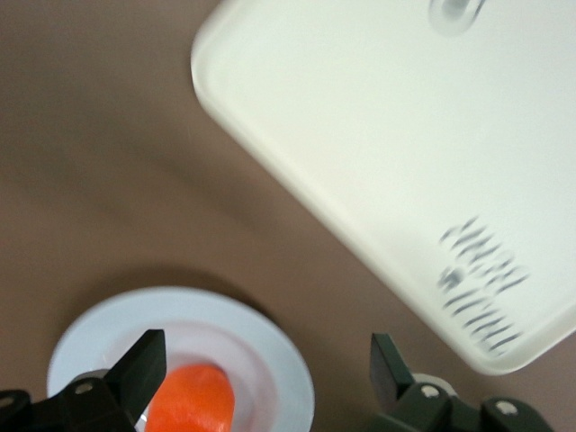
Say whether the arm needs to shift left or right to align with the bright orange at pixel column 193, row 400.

Left.

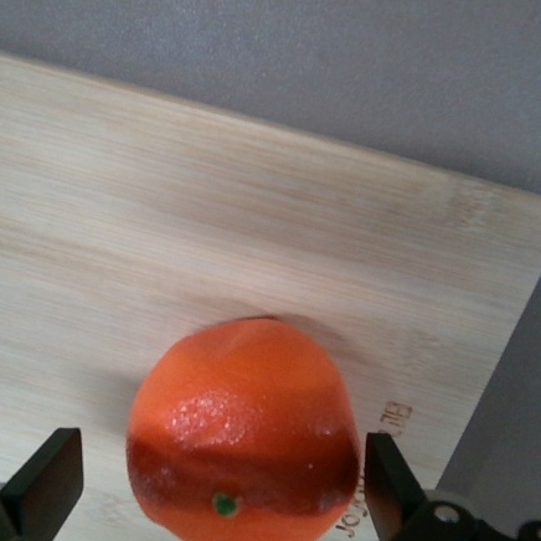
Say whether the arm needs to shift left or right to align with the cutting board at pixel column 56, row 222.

Left.

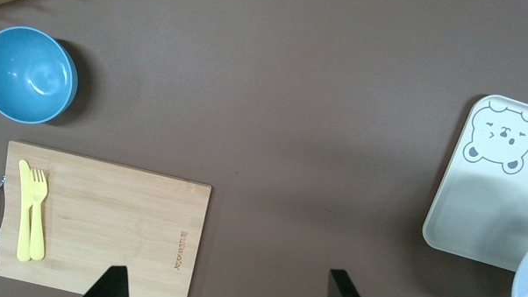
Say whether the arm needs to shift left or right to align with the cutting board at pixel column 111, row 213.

Left.

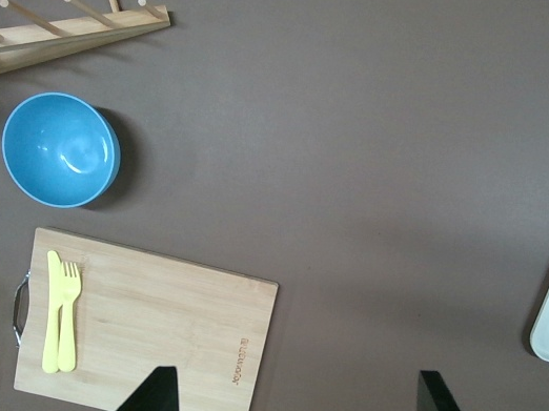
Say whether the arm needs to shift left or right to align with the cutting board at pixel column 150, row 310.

Left.

